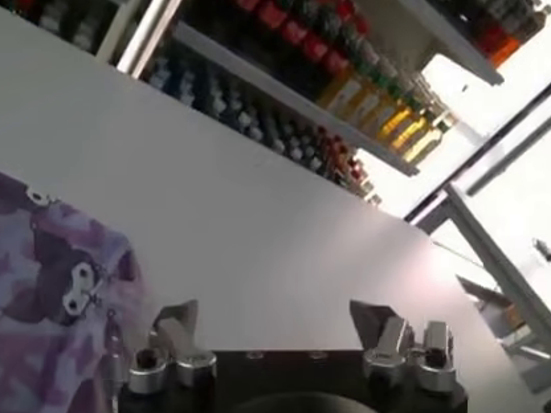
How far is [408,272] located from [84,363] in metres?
0.499

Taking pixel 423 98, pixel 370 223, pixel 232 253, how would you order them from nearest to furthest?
1. pixel 232 253
2. pixel 370 223
3. pixel 423 98

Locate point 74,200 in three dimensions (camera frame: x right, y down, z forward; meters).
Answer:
(-0.144, -0.004, 0.305)

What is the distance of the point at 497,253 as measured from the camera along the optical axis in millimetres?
1114

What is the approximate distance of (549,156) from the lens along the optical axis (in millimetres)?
2638

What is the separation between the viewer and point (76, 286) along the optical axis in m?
0.250

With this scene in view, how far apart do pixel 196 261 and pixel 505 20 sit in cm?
122.0

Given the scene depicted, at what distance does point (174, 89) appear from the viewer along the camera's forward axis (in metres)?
1.091

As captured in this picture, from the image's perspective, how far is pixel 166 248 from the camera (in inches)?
13.18

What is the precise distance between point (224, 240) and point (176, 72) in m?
0.865

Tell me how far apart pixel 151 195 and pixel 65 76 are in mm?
153

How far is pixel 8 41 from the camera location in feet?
1.244

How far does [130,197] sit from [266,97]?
3.498 feet

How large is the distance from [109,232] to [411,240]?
549 millimetres

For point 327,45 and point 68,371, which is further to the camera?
point 327,45

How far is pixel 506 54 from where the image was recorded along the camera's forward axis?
126.4 centimetres

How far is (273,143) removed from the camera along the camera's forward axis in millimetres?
1209

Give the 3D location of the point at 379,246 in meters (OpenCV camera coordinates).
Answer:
(0.146, 0.057, 0.623)

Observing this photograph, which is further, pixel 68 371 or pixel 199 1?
pixel 199 1

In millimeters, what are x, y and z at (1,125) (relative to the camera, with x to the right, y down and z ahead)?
(-201, -60, 307)

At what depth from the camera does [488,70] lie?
4.107 ft

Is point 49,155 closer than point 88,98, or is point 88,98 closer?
point 49,155

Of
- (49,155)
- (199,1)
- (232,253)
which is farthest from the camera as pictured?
(199,1)
